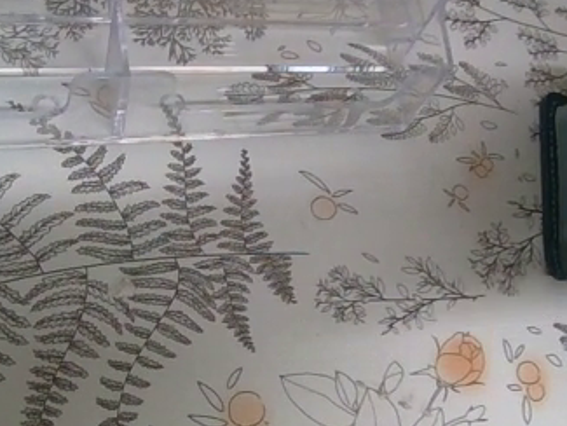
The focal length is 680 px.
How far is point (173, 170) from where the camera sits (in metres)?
0.202

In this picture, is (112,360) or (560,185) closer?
(112,360)

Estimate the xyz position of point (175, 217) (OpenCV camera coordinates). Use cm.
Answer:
(-3.2, 0.1, 19.8)

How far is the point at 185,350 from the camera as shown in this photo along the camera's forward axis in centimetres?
18.8

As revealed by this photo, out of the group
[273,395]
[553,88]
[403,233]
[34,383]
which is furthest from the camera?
[553,88]

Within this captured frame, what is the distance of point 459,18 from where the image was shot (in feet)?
0.849

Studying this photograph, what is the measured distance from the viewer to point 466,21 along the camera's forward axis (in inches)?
10.23

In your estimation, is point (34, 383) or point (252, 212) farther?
point (252, 212)

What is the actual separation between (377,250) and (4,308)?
112 mm

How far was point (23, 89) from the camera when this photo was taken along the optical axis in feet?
0.636

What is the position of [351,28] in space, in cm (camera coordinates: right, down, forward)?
(2.3, -6.4, 24.0)

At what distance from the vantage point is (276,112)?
0.220m

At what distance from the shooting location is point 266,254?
0.670 feet

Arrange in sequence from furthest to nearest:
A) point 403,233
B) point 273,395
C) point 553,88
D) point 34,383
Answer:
point 553,88, point 403,233, point 273,395, point 34,383

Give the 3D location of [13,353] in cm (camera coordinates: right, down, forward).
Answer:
(-7.0, 3.6, 17.2)

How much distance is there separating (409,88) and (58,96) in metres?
0.118

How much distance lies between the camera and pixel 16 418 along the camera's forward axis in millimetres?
168

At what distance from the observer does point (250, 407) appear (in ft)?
0.619

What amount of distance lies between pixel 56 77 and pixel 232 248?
72 millimetres

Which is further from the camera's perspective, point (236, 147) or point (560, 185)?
point (560, 185)

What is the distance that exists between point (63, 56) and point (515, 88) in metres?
0.162

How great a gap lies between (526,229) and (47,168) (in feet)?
0.526
